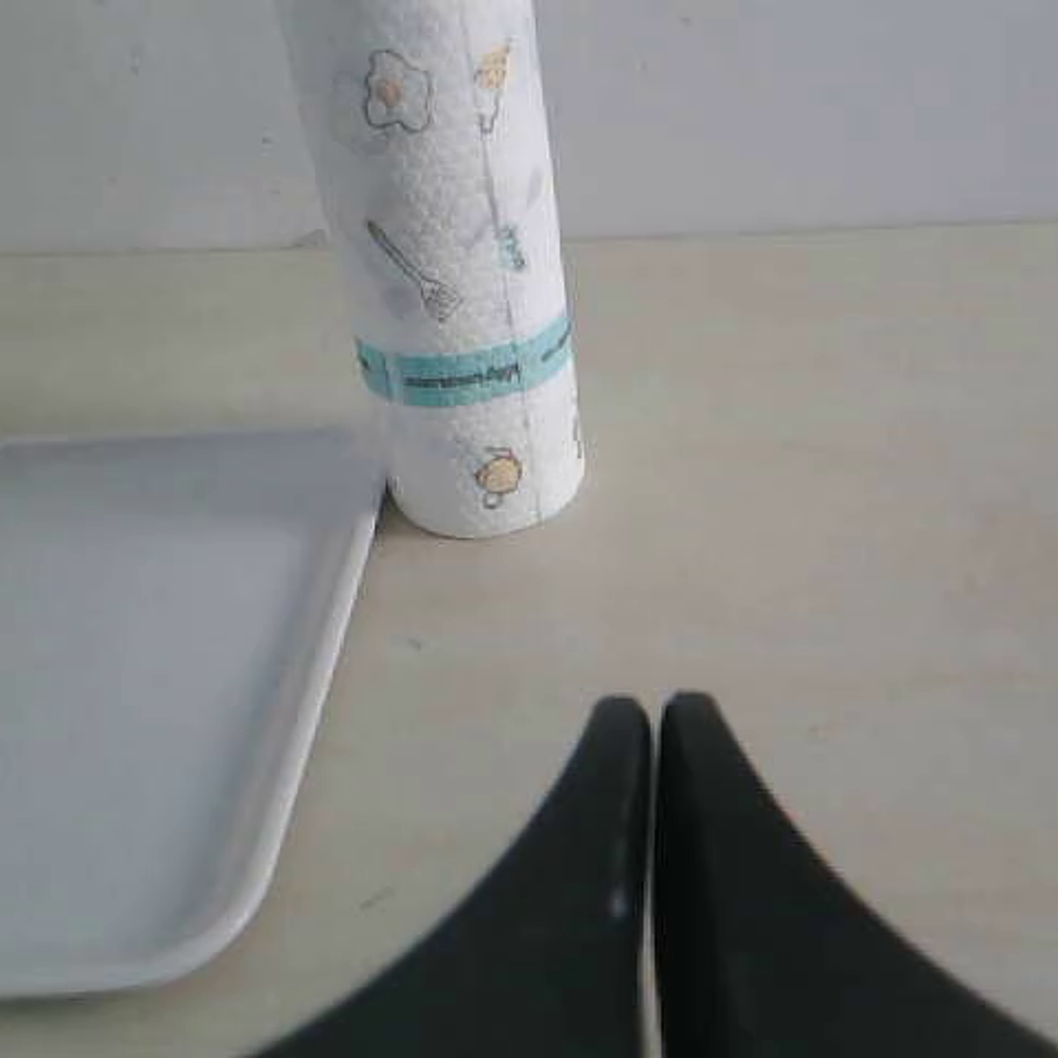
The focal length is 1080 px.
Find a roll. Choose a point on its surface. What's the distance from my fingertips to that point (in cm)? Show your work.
Where the fingertips would meet: pixel (659, 770), depth ≈ 12.0 cm
Roll: pixel (452, 265), depth ≈ 36.4 cm
Ahead = object depth - fingertip depth = 36.4 - 12.0 = 24.4 cm
Right of the fingertips ≈ -7.0 cm
Down from the fingertips ≈ -10.4 cm
Total distance = √(ahead² + right² + down²) = √(24.4² + (-7.0)² + (-10.4)²) = 27.4 cm
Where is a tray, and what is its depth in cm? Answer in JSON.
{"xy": [117, 706], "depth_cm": 35.8}
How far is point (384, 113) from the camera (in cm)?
33.3
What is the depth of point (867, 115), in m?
0.609
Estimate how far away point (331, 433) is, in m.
0.486
